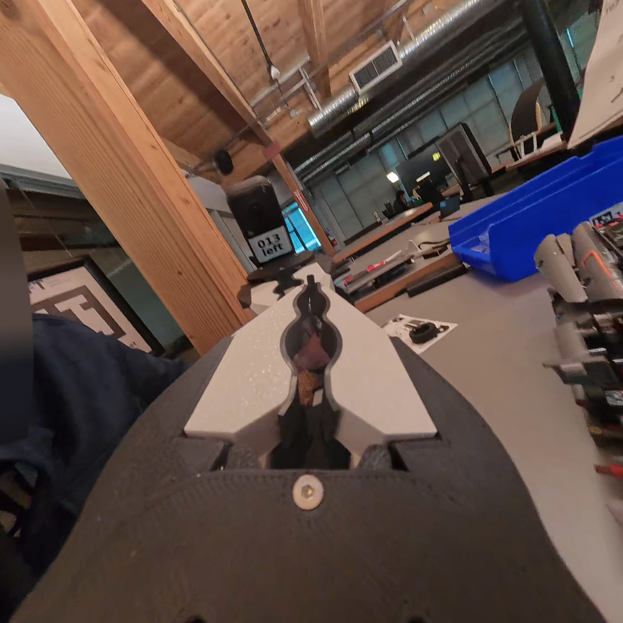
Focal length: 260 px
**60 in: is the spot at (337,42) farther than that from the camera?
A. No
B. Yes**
B

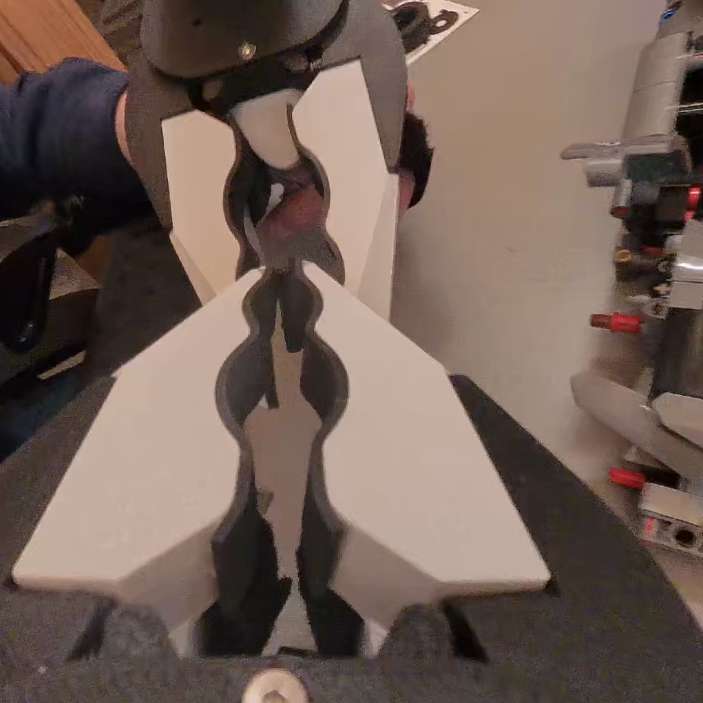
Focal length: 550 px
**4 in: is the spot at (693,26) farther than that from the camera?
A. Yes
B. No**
A

